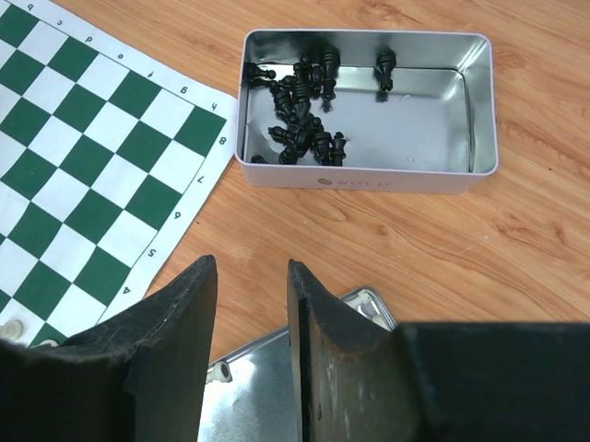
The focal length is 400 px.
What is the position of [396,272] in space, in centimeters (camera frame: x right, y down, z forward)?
(8.0, 4.1, 32.2)

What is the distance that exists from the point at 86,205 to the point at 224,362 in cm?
17.7

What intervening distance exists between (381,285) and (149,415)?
10.64 inches

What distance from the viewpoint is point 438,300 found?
12.54 inches

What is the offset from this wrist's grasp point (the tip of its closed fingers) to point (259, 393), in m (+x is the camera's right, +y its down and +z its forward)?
(-0.010, 0.114, 0.151)

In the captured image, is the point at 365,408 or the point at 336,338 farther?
the point at 336,338

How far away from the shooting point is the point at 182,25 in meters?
0.36

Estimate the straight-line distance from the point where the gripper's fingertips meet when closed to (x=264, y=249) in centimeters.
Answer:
17.6

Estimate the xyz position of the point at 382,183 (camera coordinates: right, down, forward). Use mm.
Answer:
(68, -29, 316)

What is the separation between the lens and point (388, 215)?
332mm

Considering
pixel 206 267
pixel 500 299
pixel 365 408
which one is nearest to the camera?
pixel 365 408

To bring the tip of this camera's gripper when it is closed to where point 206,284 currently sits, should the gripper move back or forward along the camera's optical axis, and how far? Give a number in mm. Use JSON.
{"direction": "back", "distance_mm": 21}

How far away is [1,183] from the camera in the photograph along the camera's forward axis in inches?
12.92

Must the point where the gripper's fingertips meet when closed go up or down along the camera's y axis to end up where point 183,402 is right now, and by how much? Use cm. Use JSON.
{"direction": "down", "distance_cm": 2.6}

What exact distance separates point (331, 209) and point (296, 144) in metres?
0.06

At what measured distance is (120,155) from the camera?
0.34 metres

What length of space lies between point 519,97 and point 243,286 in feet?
0.94

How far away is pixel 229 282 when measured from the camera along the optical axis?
1.043ft

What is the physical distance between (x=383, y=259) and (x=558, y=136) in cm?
18.4

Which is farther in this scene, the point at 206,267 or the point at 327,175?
the point at 327,175

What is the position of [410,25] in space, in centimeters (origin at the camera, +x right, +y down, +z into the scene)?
(10.6, -18.0, 36.9)

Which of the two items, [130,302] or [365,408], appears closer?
[365,408]

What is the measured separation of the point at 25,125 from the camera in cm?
34.1

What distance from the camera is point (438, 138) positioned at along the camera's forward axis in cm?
34.8

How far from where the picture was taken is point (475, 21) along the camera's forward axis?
1.215ft

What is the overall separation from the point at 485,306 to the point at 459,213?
7.6 cm

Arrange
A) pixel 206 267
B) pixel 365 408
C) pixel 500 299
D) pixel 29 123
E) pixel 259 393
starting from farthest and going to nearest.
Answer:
pixel 29 123, pixel 500 299, pixel 259 393, pixel 206 267, pixel 365 408
